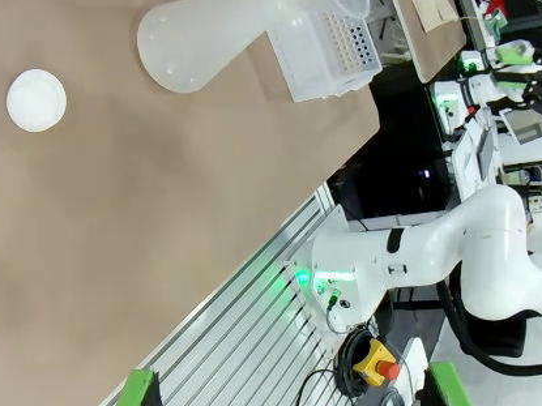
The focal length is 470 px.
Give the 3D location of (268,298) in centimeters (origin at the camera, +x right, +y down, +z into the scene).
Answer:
(-0.5, 16.2, 79.4)

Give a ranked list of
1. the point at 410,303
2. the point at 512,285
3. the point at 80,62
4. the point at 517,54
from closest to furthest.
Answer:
1. the point at 80,62
2. the point at 517,54
3. the point at 512,285
4. the point at 410,303

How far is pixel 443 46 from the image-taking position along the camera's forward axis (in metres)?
1.989

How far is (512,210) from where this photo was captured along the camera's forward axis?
2.260 feet

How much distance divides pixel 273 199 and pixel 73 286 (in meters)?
0.307

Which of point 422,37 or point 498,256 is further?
point 422,37

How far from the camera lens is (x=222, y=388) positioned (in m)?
0.675

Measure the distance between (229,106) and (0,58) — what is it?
290 mm

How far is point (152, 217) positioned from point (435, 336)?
11.654ft

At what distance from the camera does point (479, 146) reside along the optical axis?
6.917ft

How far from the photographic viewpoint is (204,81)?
499 mm

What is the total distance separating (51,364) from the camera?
34.1 centimetres

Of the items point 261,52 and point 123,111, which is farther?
point 261,52

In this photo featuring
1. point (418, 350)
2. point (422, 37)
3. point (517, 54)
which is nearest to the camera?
point (517, 54)

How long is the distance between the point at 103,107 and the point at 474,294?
58.9 centimetres

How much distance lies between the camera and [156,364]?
58.9 centimetres

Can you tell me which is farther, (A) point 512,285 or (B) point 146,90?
(A) point 512,285

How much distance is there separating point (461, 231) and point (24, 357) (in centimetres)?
67.5

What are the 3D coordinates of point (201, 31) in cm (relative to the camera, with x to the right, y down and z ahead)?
(-6.7, -16.4, 43.0)

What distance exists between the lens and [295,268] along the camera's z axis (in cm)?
85.9

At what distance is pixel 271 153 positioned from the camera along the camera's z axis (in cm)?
62.7

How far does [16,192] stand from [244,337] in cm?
47.8

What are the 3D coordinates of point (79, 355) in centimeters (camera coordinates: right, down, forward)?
(-16.4, 12.5, 36.3)
